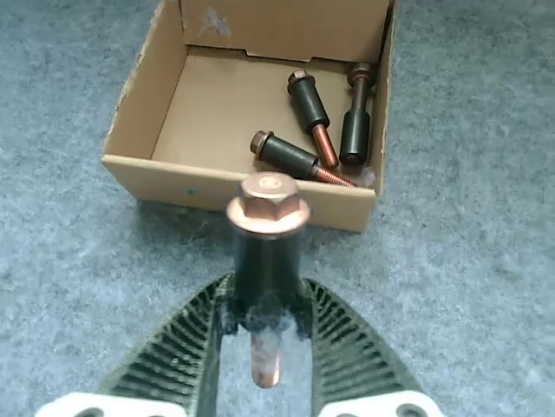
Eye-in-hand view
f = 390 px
distance camera to the point at 103,269	24.2 cm
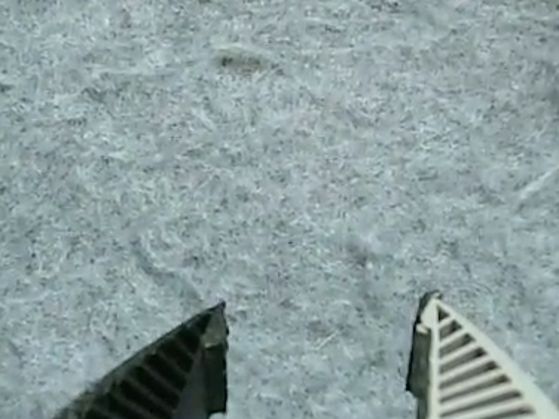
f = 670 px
distance camera to the point at 216,60	18.5 cm
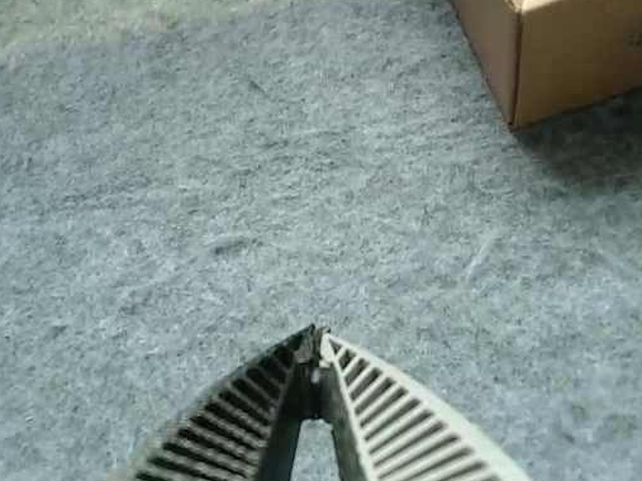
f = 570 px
distance camera to the point at 509,136	18.6 cm
